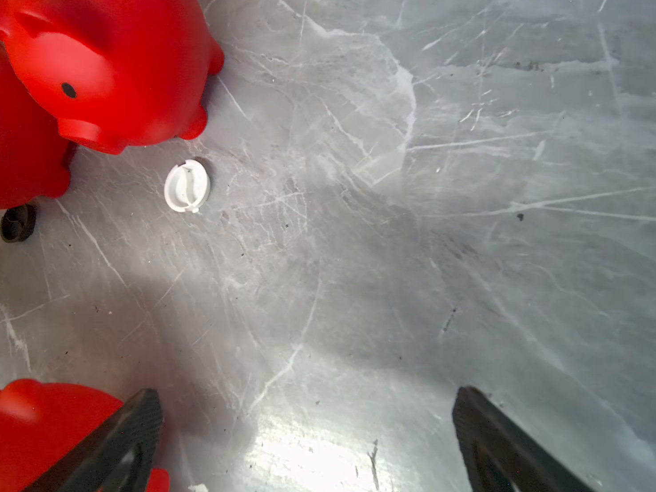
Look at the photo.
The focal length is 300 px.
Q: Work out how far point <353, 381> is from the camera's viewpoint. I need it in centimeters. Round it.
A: approx. 17 cm
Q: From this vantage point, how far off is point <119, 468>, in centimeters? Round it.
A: approx. 8 cm
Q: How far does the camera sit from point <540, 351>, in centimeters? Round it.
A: approx. 15 cm
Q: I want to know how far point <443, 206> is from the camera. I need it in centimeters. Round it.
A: approx. 17 cm
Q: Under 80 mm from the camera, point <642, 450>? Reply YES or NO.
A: NO
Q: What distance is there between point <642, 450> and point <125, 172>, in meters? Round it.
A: approx. 0.34 m
